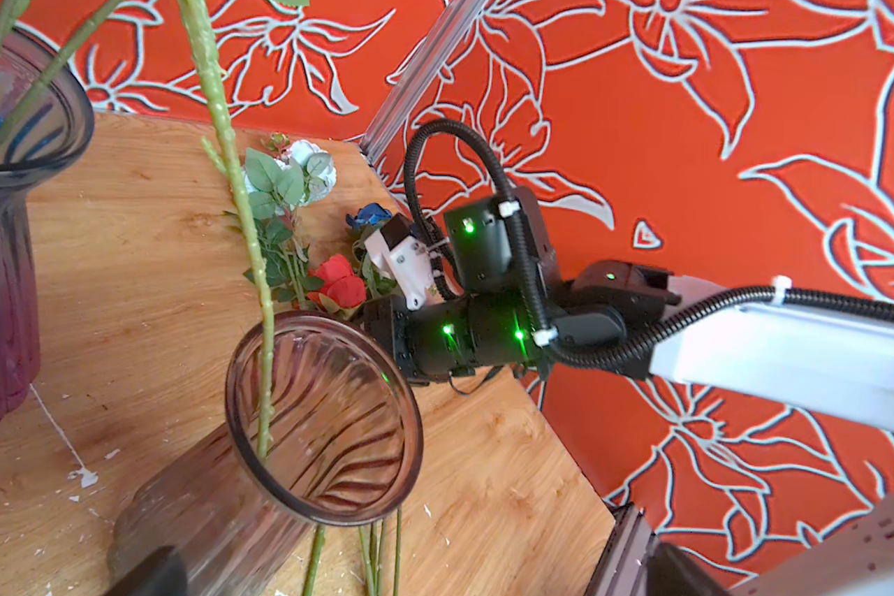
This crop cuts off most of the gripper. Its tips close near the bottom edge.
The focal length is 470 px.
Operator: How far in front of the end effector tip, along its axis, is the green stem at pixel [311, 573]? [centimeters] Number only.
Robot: 18
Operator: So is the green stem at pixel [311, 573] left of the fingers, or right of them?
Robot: left
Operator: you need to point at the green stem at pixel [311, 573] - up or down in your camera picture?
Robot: down
